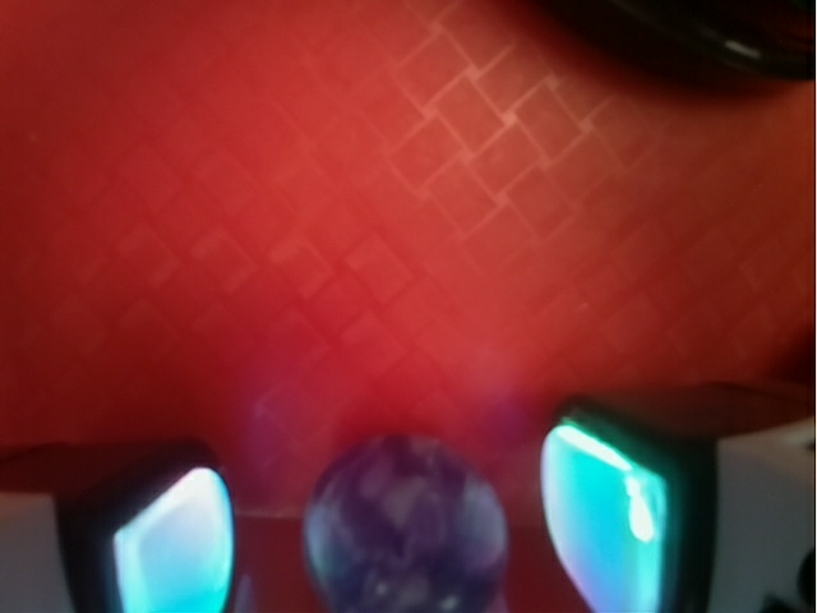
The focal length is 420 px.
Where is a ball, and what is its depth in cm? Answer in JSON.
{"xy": [406, 522], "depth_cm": 4.5}
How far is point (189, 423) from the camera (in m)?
0.06
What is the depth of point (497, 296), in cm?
6.2
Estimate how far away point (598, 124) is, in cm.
5.8
